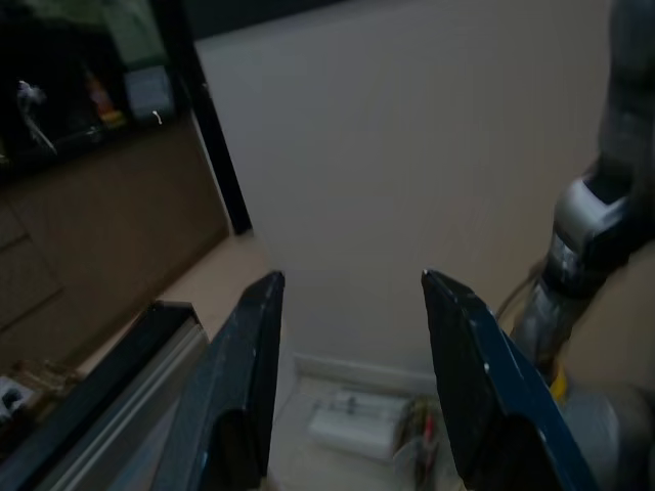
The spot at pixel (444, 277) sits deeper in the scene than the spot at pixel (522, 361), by 3cm.
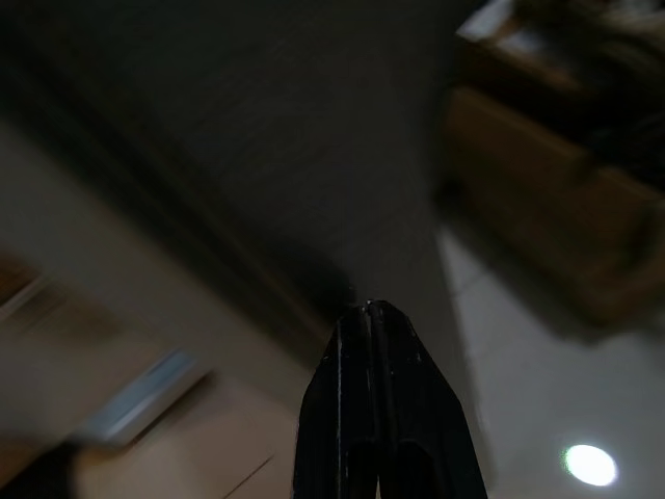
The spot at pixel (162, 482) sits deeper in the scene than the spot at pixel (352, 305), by 76cm.
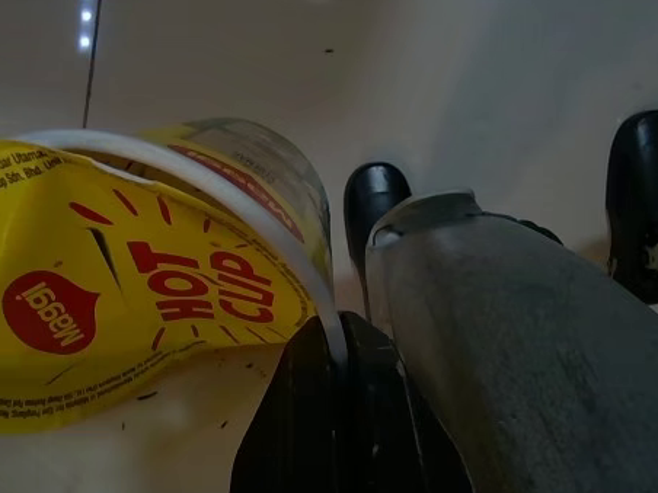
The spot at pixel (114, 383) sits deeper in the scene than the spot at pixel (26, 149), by 4cm.
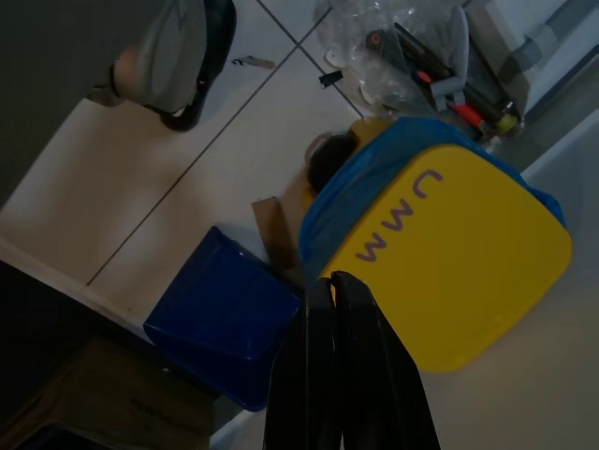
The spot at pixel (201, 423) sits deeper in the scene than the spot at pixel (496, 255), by 39cm.
